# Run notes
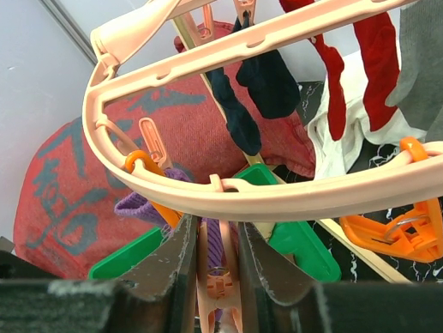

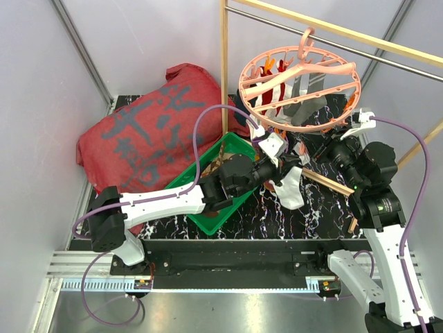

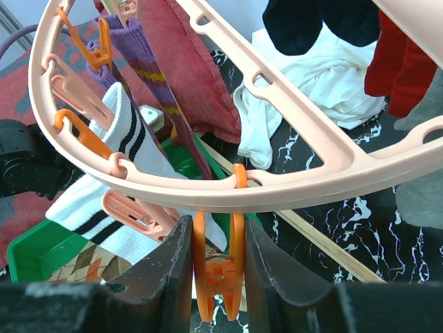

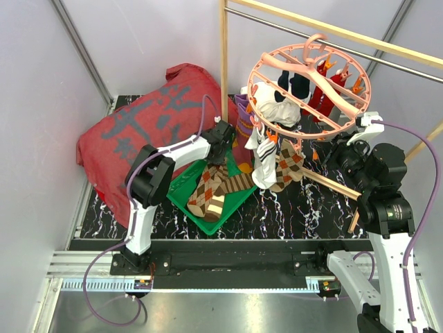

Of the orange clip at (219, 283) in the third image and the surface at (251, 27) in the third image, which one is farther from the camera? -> the surface at (251, 27) in the third image
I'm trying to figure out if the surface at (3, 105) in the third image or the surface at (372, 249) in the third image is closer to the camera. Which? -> the surface at (372, 249) in the third image
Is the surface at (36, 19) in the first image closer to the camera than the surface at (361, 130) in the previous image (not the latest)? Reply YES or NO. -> NO
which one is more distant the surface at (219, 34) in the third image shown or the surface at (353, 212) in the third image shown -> the surface at (353, 212) in the third image shown
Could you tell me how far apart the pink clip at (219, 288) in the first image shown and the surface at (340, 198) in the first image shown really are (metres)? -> 0.059 meters
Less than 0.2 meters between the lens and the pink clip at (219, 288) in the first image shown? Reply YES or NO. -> YES
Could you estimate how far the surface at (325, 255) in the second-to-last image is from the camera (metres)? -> 0.474 meters
